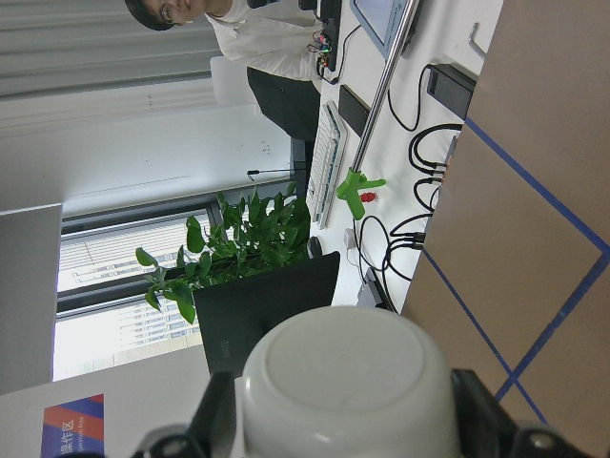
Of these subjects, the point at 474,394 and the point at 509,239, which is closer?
the point at 474,394

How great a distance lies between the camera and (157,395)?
2386mm

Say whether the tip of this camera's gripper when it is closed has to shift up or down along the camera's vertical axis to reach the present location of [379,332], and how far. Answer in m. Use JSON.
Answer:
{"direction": "up", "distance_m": 0.024}

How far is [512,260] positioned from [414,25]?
445mm

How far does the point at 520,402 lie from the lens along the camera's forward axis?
57.0 cm

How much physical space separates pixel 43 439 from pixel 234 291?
1.97m

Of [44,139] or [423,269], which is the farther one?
[44,139]

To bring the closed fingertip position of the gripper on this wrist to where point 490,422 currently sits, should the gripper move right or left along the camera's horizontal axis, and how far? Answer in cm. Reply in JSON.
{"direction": "right", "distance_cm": 3.7}

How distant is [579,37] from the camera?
0.39 metres

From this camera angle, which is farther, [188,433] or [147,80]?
[147,80]

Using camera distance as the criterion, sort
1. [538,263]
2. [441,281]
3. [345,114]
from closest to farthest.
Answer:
[538,263], [441,281], [345,114]

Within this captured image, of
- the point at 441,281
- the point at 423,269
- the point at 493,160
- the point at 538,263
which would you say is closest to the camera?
the point at 538,263

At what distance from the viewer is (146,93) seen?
3.35m

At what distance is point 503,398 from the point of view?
0.60 metres

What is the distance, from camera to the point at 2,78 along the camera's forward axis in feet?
9.97

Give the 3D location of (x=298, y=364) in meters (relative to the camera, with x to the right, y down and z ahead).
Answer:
(-0.002, 0.040, 0.132)

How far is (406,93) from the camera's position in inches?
32.49

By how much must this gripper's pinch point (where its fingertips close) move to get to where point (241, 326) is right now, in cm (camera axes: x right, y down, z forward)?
(-16.1, 16.5, 84.9)

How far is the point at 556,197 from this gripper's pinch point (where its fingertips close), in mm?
391

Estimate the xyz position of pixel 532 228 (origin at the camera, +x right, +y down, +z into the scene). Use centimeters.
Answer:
(25.0, -0.1, 49.3)

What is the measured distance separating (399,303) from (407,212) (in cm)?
21.4

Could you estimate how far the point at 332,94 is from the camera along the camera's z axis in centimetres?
117.9

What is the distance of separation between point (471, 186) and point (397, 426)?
51.3cm

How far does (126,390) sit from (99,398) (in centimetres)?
13.7

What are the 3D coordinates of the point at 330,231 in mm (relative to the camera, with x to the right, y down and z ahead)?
(74, 7, 1422)

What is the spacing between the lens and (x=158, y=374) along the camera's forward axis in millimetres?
2470

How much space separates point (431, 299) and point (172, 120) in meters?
3.24
